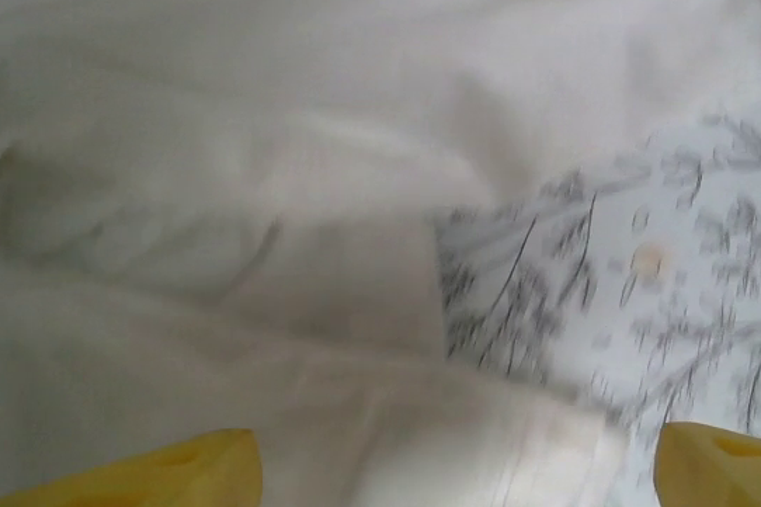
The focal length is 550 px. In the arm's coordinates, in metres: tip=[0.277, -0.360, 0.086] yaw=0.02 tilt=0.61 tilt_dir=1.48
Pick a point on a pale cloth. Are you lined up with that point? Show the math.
Pale cloth: pixel (346, 193)
Spot straight below the gripper: (438, 404)
Gap right in the picture ≈ -0.028 m
Gap up in the picture ≈ 0.063 m
Picture right, in the arm's axes = (cos(yaw), sin(yaw)) = (cos(0.02), sin(0.02)) = (1.000, 0.020)
Picture up, in the arm's axes = (-sin(yaw), cos(yaw)) = (-0.020, 1.000)
Move = gap right · picture right + gap up · picture up = -0.028 · (1.000, 0.020) + 0.063 · (-0.020, 1.000) = (-0.029, 0.062) m
New position = tip + move = (0.277, -0.360) + (-0.029, 0.062) = (0.248, -0.298) m
Distance to move = √((-0.029)² + 0.062²) = 0.068 m
Lined up (within 0.02 m)? 0.068 ≥ 0.02, so no
